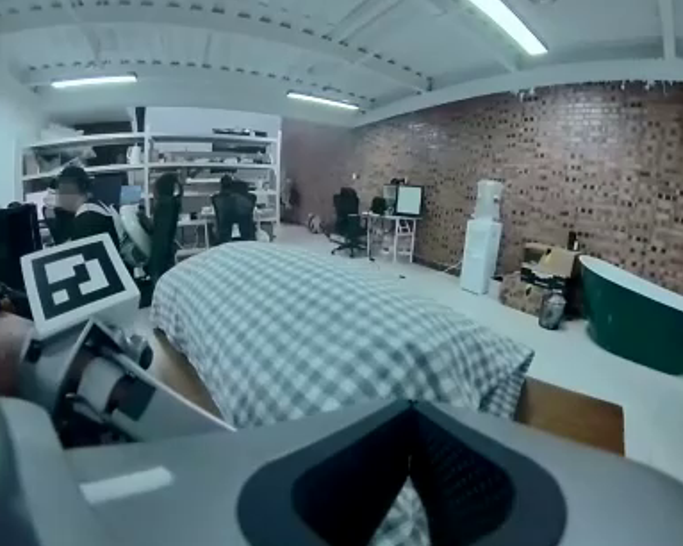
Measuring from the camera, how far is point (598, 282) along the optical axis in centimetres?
156.8

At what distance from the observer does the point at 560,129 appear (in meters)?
2.121

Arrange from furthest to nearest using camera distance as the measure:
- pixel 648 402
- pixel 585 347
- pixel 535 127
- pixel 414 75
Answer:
1. pixel 414 75
2. pixel 535 127
3. pixel 585 347
4. pixel 648 402

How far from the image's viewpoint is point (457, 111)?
3.304 m

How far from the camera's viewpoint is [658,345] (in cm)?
112.7

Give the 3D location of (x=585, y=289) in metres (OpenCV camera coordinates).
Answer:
(2.114, 0.167, 1.750)

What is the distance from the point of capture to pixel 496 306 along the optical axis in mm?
2588

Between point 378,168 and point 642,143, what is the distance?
414.5 cm

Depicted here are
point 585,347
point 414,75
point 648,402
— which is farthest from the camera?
point 414,75

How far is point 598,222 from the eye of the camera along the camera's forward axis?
1923 mm

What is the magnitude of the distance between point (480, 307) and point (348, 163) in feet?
14.480

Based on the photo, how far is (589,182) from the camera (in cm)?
195.1

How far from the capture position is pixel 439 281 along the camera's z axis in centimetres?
339.8

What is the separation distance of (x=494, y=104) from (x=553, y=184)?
1404 millimetres

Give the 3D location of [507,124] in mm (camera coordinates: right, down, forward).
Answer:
(1985, -1910, 2681)

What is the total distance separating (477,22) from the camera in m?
1.985

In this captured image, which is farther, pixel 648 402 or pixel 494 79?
pixel 494 79

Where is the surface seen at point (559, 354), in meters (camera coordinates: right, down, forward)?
(1.683, 0.677, 1.644)

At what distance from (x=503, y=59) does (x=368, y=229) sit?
3211 mm

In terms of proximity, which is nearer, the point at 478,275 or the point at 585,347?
the point at 585,347

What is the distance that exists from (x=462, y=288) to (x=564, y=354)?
1.515 metres

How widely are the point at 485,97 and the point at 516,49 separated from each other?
0.754m

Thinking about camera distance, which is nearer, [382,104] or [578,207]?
[578,207]
